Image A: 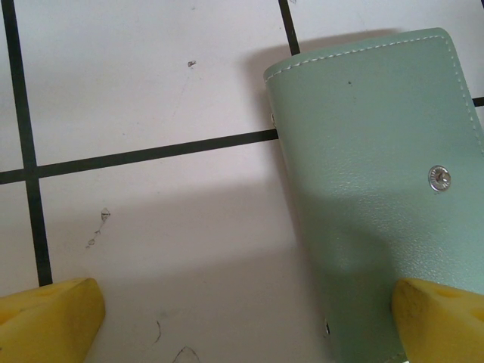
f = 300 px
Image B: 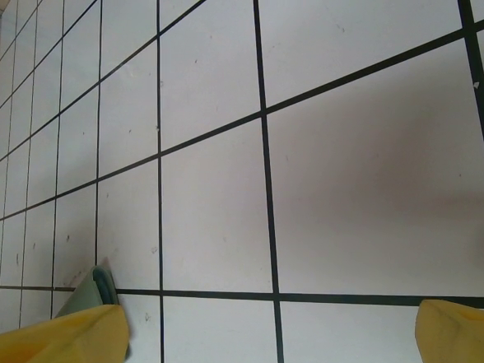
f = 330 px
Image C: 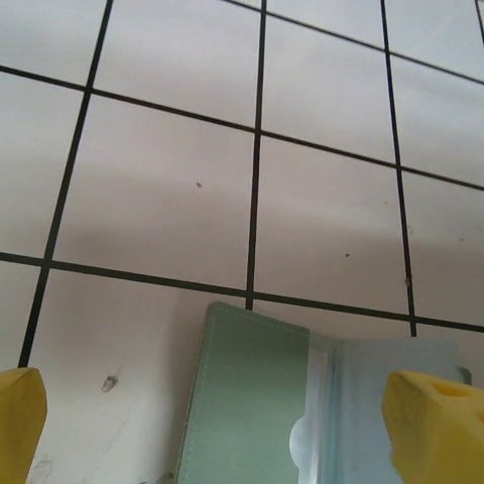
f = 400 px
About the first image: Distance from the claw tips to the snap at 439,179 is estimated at 7 cm.
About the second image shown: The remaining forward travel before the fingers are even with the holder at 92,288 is 13 cm.
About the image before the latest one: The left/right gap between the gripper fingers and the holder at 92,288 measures 14 cm to the left.
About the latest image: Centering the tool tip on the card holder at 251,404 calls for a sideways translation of 2 cm to the right.
